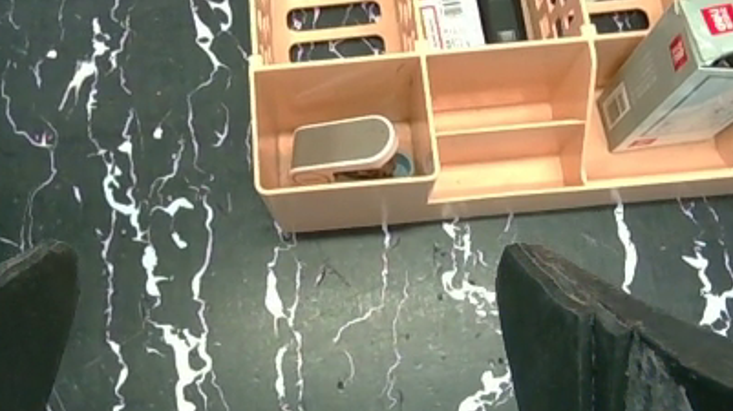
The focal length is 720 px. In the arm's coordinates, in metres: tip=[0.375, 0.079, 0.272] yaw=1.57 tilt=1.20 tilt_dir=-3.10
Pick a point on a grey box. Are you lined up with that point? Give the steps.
Grey box: at (722, 48)
Going straight down, the gripper lands at: (348, 353)
Gap right in the image ~ 0.155 m
Gap up in the image ~ 0.102 m
Image right, in the arm's axes = (cos(yaw), sin(yaw)) = (cos(1.57), sin(1.57)) = (0.001, 1.000)
Image up, in the arm's axes = (-sin(yaw), cos(yaw)) = (-1.000, 0.001)
Move = gap right * image right + gap up * image up = 0.155 * (0.001, 1.000) + 0.102 * (-1.000, 0.001) = (-0.102, 0.155) m
Goal = tip + move = (0.375, 0.079) + (-0.102, 0.155) = (0.273, 0.234) m
Distance to move = sqrt((-0.102)**2 + 0.155**2) = 0.186 m
Lined up (within 0.02 m)? 0.186 >= 0.02, so no
